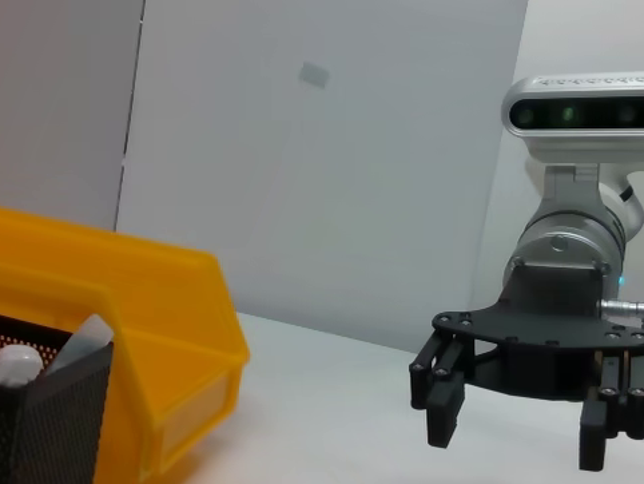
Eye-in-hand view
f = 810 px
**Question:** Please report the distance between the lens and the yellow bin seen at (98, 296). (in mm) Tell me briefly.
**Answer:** Close to 390 millimeters.

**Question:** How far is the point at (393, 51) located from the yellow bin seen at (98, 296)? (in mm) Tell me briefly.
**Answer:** Estimated: 525 millimeters.

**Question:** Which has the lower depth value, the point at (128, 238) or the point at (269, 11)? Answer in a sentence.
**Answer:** The point at (128, 238) is in front.

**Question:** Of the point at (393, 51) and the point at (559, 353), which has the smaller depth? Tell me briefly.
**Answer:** Going with the point at (559, 353).

